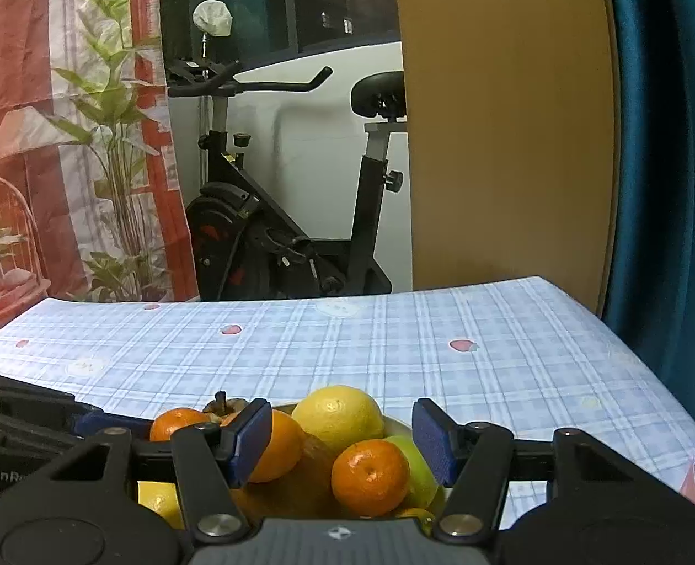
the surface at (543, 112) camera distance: 18.6 in
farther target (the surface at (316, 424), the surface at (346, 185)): the surface at (346, 185)
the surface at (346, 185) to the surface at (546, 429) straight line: 46.9 in
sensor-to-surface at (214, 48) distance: 60.1 in
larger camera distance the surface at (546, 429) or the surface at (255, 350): the surface at (255, 350)
